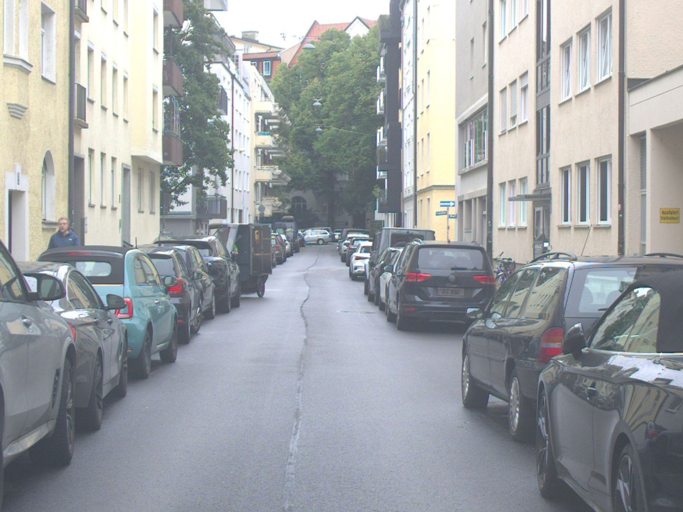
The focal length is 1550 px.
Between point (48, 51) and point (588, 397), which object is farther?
point (48, 51)

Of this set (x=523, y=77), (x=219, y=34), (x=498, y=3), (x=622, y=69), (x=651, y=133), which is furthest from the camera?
(x=219, y=34)

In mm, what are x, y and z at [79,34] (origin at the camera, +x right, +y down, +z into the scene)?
(-6305, -5298, 37150)

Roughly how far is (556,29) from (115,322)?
1061 inches

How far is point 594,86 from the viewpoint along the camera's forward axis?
32943mm

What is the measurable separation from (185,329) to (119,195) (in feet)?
86.0

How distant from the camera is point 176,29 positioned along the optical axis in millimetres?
56223

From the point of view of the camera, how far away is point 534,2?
4230 cm

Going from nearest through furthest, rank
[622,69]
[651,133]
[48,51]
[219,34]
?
[651,133] < [622,69] < [48,51] < [219,34]

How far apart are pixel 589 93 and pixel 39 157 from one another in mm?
11692

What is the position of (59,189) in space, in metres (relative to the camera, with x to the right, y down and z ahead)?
(-6.56, -1.54, 35.93)

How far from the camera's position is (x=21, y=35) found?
1203 inches

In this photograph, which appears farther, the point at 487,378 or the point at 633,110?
the point at 633,110

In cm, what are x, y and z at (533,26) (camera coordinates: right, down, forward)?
(524, -624, 4254)

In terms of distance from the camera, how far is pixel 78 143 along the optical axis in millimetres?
37188

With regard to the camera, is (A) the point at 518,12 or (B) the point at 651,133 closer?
(B) the point at 651,133

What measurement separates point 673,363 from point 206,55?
58.4 meters

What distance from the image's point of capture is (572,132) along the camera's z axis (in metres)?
35.2

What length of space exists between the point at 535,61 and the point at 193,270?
21.0 m

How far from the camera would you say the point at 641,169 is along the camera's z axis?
27435 millimetres

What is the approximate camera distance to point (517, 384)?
1235cm

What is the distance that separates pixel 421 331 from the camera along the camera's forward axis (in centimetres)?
2746

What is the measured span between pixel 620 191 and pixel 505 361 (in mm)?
17437
